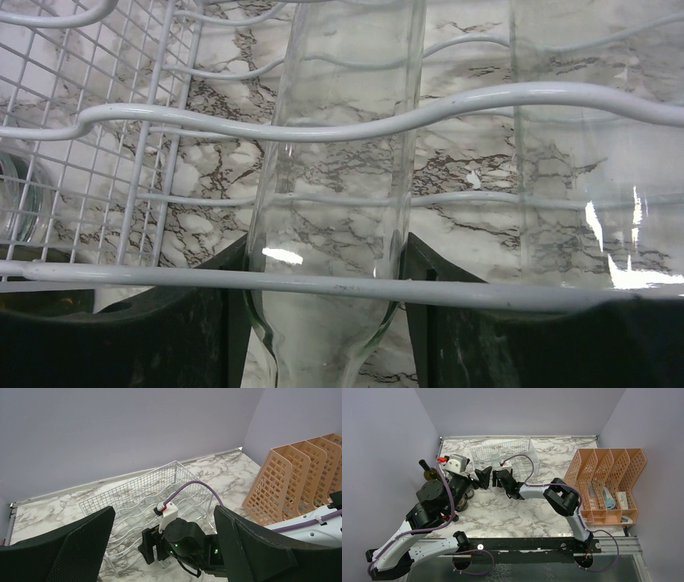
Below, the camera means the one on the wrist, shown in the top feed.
[request] Fingertips: closer than 3 inches to the wine bottle at (331,202)?
[reply] yes
